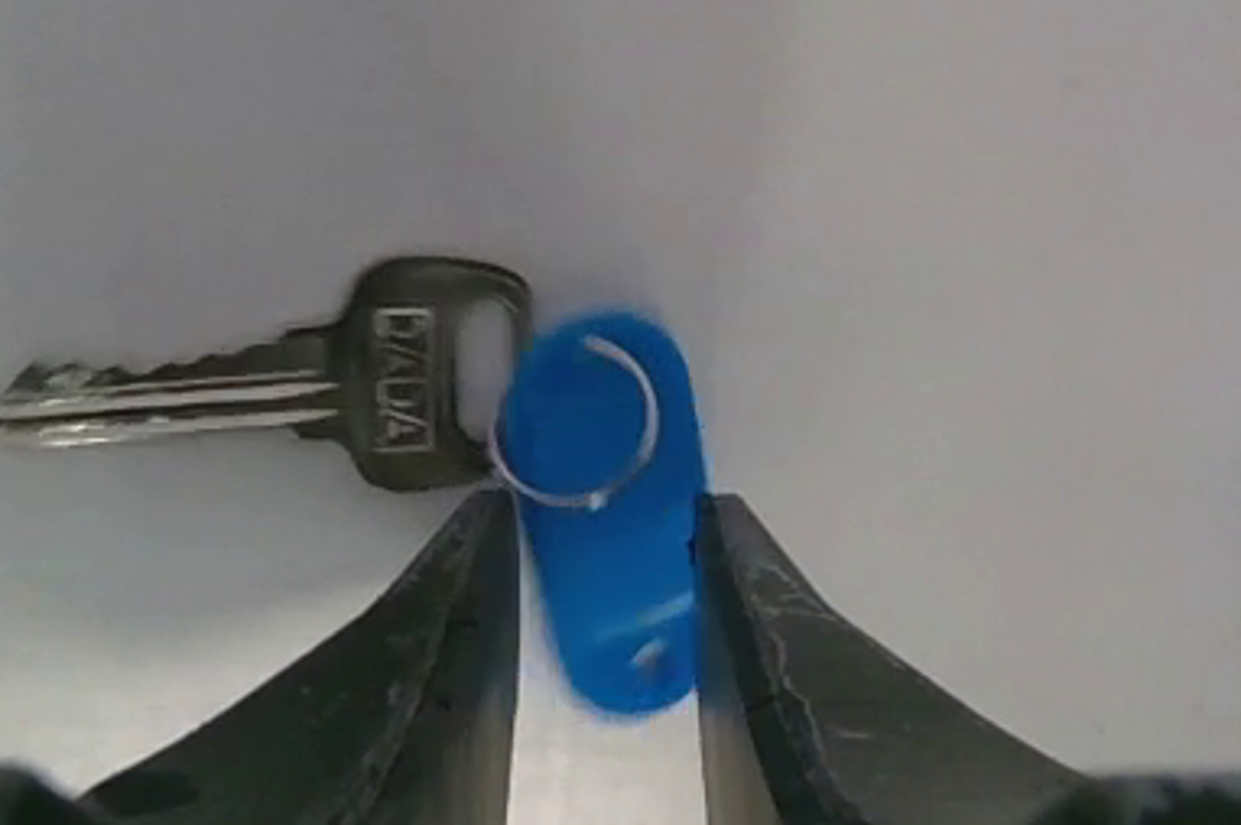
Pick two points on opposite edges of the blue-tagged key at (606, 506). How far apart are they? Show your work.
Real span ≈ 4.6 cm
Endpoints: (573, 320), (644, 713)
Span in pixels = √((644 - 573)² + (713 - 320)²) = 399 px
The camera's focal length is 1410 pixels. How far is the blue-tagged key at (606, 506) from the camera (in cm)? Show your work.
Distance from the camera = focal length × real span / span in pixels = 1410 × 4.6 / 399 = 16.3 cm
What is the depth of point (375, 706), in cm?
8.8
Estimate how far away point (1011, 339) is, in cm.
17.1
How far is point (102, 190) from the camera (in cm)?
13.1
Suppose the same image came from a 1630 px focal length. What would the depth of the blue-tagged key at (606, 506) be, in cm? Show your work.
Distance from the camera = focal length × real span / span in pixels = 1630 × 4.6 / 399 = 18.8 cm
